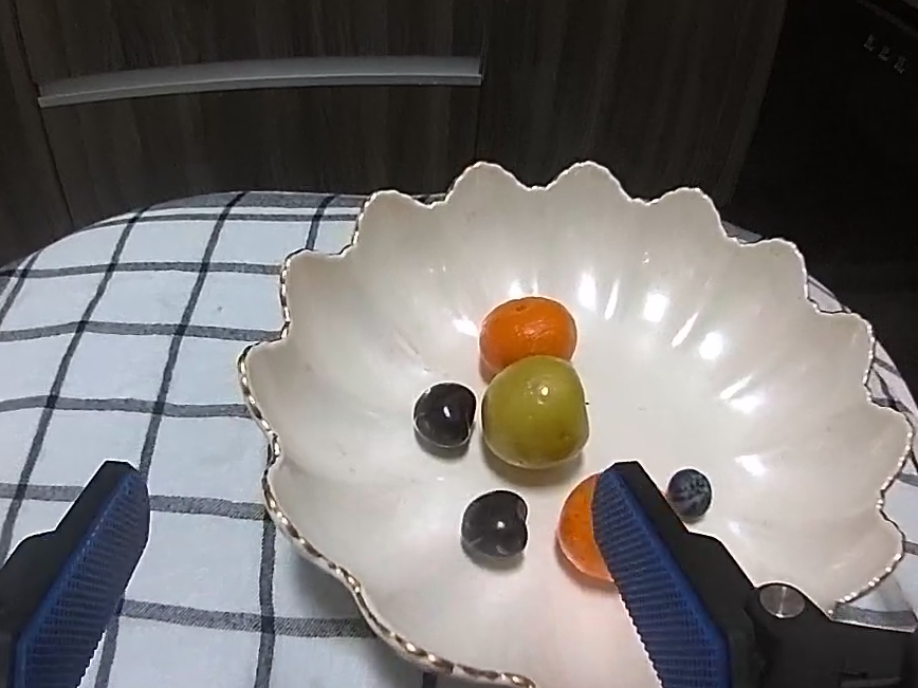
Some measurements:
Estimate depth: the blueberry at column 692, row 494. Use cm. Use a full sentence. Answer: The blueberry at column 692, row 494 sits 24.3 centimetres from the camera.
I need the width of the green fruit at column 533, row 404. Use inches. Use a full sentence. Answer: Measured across, the green fruit at column 533, row 404 comes to 1.7 inches.
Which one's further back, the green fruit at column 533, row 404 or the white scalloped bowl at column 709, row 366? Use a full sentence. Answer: Of the green fruit at column 533, row 404 and the white scalloped bowl at column 709, row 366, the more remote from the camera is the white scalloped bowl.
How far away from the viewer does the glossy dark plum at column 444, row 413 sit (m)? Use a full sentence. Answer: The glossy dark plum at column 444, row 413 is at a depth of 0.274 metres.
